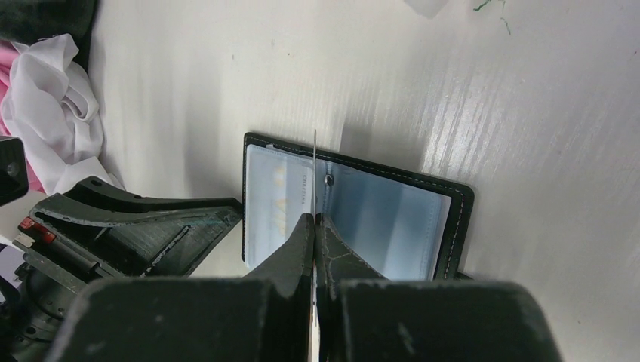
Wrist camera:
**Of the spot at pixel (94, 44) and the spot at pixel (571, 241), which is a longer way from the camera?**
spot at pixel (94, 44)

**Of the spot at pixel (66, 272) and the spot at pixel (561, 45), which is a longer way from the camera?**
spot at pixel (66, 272)

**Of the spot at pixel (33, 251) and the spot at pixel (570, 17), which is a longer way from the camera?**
spot at pixel (33, 251)

